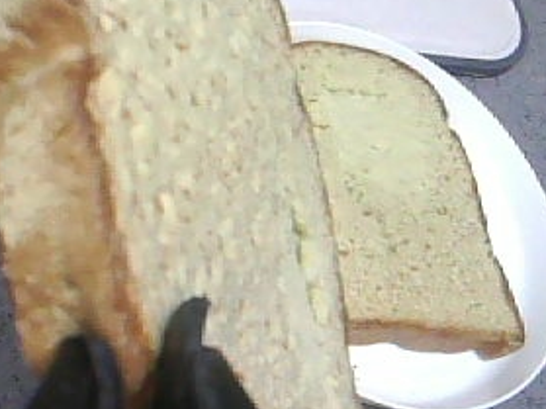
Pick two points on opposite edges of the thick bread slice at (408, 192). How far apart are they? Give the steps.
Actual size ≈ 13.7 cm
Opposite edges: (382, 55), (439, 351)
Size in pixels = √((439 - 382)² + (351 - 55)²) = 301 px
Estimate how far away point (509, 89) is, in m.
0.508
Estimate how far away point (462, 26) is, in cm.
50.8
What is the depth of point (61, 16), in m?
0.118
